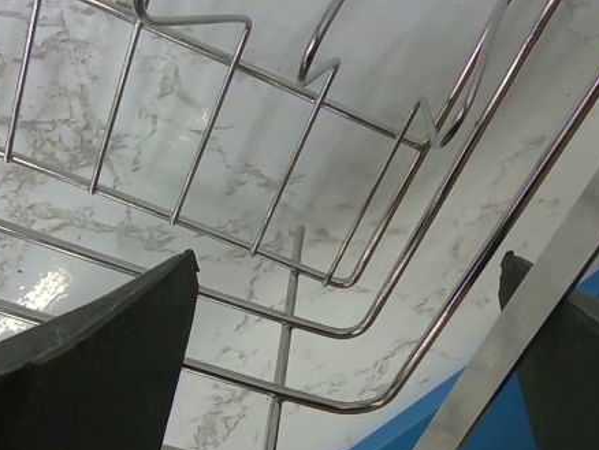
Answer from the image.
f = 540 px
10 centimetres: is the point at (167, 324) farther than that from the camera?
yes
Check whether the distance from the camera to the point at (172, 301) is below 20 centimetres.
yes
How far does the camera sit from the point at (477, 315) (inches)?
The depth is 10.2 inches.
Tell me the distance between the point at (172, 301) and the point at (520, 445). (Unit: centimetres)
Roughly 23.5 centimetres in a straight line.
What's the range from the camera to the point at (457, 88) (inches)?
I'd say 8.1 inches.
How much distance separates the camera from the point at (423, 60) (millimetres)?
Estimated at 201 millimetres.
